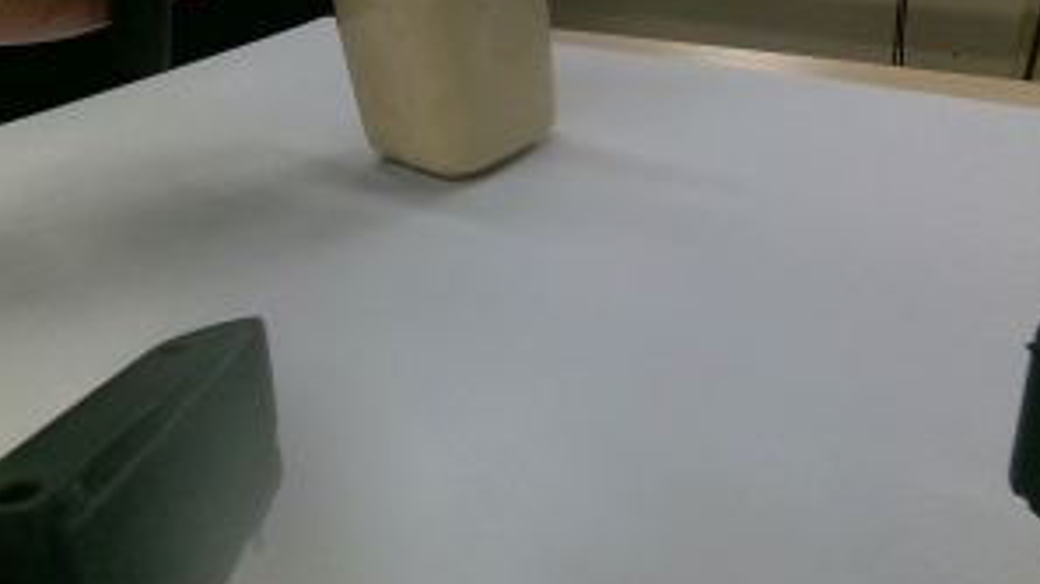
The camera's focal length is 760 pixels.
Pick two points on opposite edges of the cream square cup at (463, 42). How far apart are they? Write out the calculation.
Physical size ~ 9.6 cm
Opposite edges: (350, 65), (549, 25)
Size in pixels = sqrt((549 - 350)**2 + (65 - 25)**2) = 203 px
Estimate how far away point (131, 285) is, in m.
0.313
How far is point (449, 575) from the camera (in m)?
0.184
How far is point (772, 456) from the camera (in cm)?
20.6
